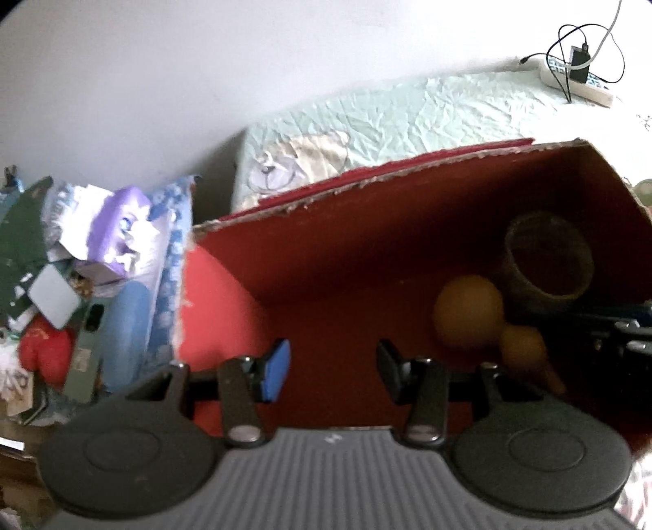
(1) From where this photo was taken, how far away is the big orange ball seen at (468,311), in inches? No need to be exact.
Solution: Approximately 8 in.
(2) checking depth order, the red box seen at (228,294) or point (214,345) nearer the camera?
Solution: I'd say point (214,345).
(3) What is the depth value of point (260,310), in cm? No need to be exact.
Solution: Its depth is about 27 cm.
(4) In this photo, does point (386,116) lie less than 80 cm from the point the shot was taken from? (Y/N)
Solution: Y
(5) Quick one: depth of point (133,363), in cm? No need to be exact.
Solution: 30 cm or so.
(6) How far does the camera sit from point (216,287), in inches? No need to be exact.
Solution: Estimated at 8 in.
